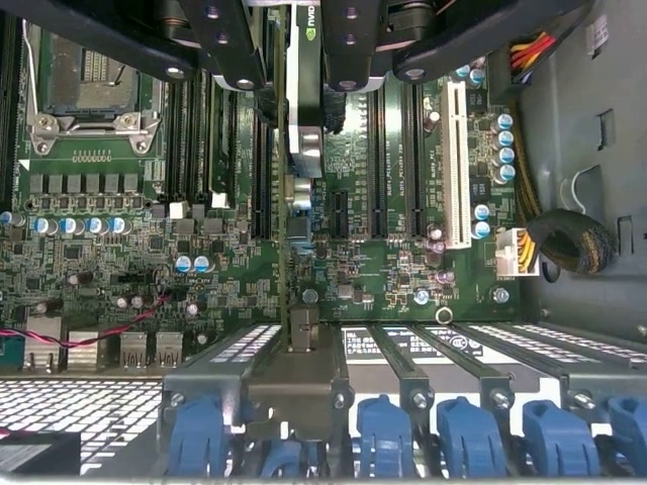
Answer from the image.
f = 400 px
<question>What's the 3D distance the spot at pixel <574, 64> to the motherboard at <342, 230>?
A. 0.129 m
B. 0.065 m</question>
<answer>A</answer>
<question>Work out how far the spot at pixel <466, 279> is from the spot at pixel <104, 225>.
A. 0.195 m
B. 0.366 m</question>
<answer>A</answer>
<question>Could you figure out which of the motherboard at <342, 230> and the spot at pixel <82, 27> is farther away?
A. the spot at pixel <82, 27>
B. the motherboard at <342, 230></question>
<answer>B</answer>
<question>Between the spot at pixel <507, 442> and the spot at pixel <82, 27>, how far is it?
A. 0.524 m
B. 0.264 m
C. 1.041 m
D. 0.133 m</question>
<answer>D</answer>
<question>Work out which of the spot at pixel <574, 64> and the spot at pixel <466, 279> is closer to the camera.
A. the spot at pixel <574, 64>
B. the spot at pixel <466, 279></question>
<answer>A</answer>
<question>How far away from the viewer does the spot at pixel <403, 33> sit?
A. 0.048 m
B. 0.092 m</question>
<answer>B</answer>
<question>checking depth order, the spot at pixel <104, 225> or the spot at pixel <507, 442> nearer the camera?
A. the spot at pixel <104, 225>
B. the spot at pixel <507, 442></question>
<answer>B</answer>
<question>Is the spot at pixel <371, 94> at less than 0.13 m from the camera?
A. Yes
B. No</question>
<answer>B</answer>
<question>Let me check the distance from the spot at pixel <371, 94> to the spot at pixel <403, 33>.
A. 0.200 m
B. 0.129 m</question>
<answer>B</answer>
